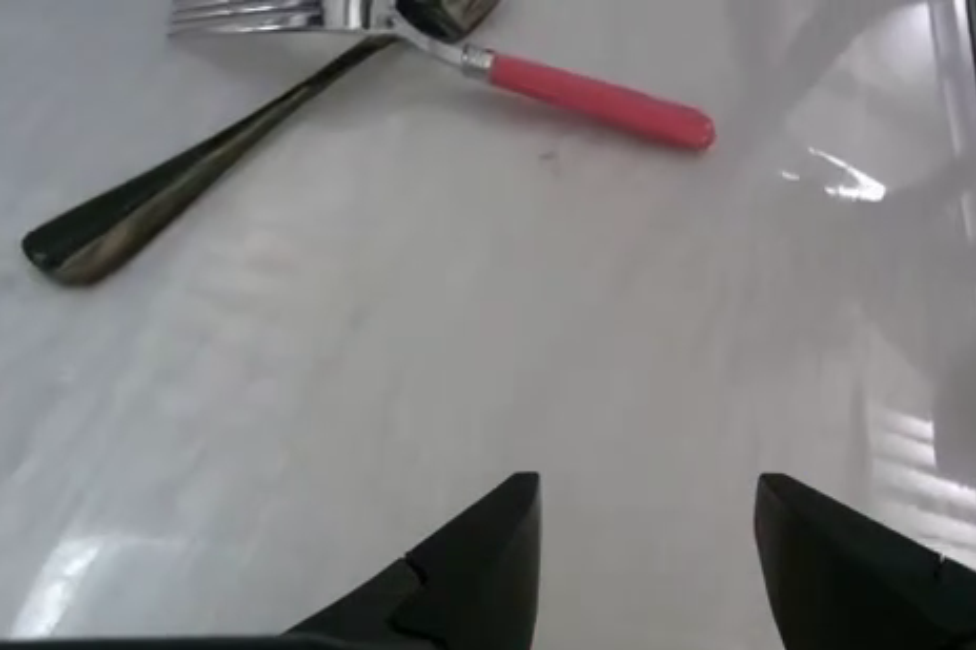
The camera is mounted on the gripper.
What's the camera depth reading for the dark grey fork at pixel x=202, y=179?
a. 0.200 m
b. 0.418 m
a
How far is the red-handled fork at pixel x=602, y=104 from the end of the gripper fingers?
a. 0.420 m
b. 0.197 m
b
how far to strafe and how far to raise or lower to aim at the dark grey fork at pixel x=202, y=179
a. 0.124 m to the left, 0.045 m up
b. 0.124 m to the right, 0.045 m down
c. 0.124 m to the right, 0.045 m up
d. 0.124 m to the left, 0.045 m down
a
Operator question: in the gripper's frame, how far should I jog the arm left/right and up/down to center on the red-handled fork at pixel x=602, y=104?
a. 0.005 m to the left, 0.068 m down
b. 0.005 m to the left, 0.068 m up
b
